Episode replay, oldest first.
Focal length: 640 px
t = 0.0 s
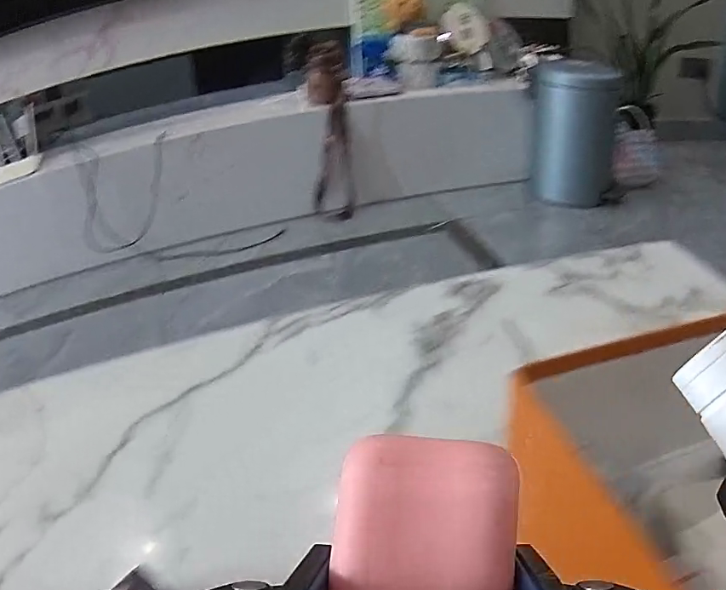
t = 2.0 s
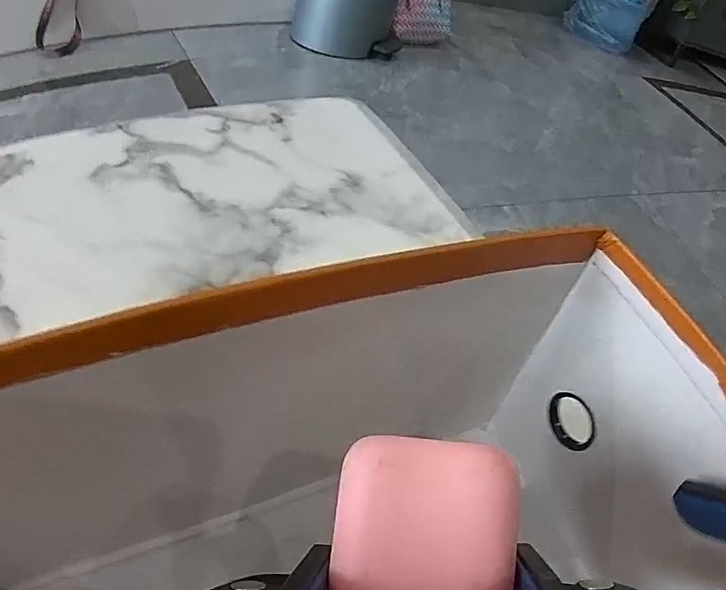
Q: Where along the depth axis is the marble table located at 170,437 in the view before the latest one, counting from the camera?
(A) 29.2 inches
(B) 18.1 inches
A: (B)
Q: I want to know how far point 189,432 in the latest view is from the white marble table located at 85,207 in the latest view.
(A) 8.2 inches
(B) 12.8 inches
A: (A)
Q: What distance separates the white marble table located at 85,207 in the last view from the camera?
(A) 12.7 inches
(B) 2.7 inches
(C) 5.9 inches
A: (A)
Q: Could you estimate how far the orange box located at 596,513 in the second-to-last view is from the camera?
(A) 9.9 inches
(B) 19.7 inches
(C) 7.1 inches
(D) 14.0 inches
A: (A)
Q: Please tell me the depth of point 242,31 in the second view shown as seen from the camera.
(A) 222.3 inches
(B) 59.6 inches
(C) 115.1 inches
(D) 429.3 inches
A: (B)
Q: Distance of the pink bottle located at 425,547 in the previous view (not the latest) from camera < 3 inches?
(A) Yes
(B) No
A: (B)
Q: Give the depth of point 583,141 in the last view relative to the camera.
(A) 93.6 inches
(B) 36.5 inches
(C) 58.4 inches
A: (C)
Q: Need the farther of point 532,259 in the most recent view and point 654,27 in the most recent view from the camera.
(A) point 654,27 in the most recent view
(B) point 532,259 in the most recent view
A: (A)
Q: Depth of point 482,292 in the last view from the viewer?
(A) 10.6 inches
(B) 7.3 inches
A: (B)
